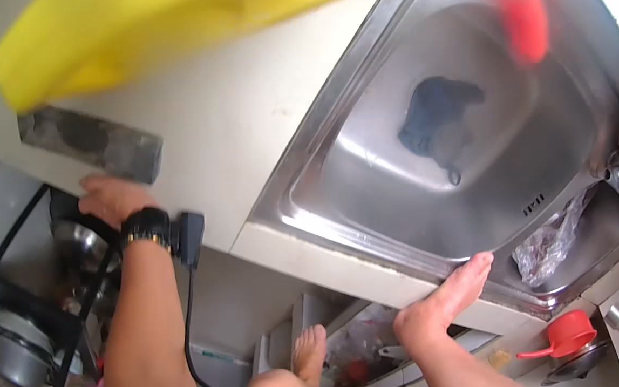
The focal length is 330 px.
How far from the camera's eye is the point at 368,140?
581 mm

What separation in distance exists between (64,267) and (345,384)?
143.4 centimetres

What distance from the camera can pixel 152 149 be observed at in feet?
1.058

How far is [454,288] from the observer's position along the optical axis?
0.490 meters

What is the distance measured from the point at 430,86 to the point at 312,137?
28.2 cm

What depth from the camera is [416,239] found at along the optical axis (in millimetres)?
501

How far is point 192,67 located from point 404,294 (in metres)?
0.457

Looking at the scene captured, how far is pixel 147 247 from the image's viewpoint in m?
0.327

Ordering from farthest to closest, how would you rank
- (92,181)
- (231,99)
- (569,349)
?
(569,349)
(92,181)
(231,99)

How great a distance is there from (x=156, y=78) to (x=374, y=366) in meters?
1.503

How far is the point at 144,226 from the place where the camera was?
344 mm

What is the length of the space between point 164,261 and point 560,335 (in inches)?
33.70

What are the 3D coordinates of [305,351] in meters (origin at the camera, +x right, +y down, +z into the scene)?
(-0.010, 0.372, 0.724)

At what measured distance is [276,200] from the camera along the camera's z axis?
40.7 centimetres

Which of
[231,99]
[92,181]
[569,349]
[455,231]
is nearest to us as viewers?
[231,99]

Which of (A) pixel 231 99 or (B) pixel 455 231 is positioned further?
(B) pixel 455 231

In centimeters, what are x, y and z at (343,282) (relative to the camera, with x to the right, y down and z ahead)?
(5.2, 13.6, 49.8)

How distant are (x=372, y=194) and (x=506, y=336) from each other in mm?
535

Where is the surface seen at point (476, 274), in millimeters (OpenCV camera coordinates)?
(277, 131, 490)

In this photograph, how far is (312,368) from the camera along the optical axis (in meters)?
0.687

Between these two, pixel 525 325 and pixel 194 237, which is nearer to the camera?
pixel 194 237

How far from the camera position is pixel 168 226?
1.219 feet

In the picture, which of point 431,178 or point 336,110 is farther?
point 431,178
